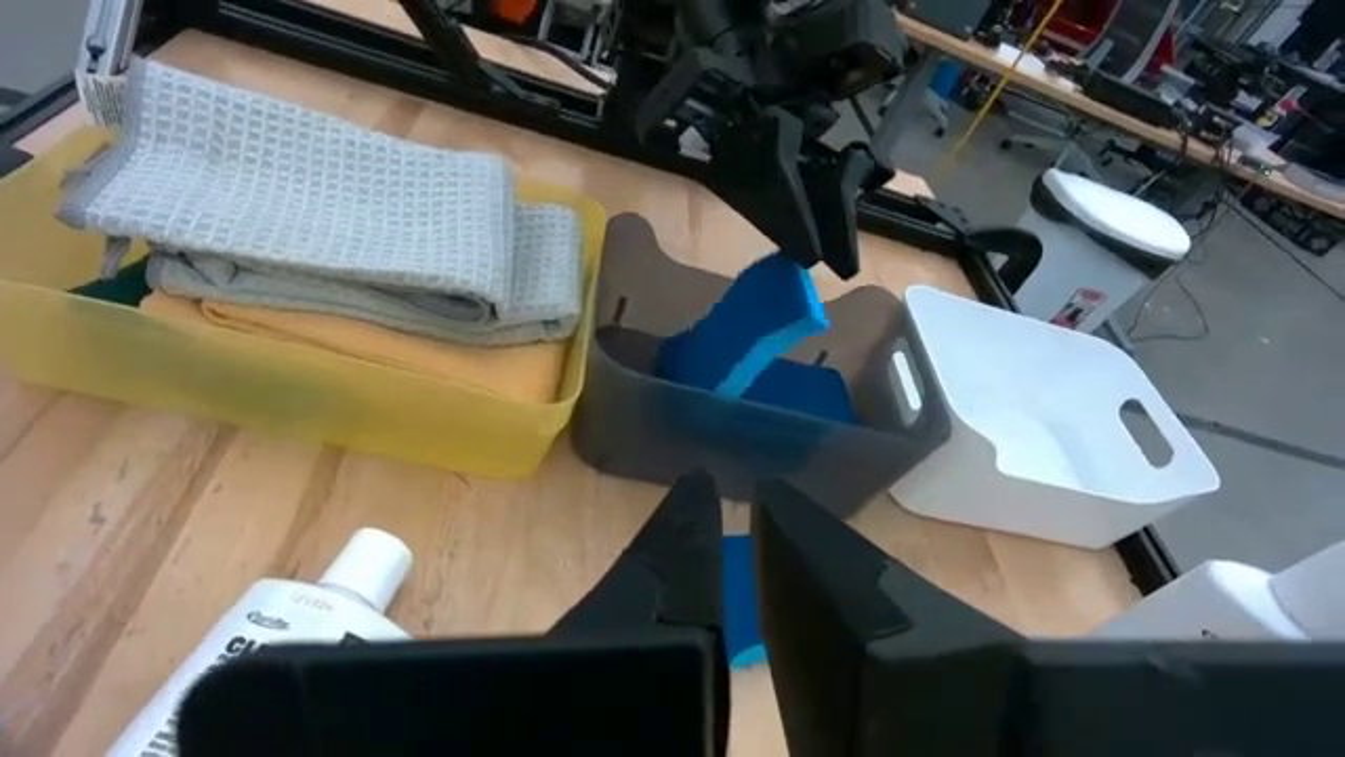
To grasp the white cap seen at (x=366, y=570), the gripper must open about 2.6 cm.
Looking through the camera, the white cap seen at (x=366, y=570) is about 25.7 cm away.
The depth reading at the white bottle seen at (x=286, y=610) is 23.4 cm.
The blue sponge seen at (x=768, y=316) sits 34.2 cm from the camera.
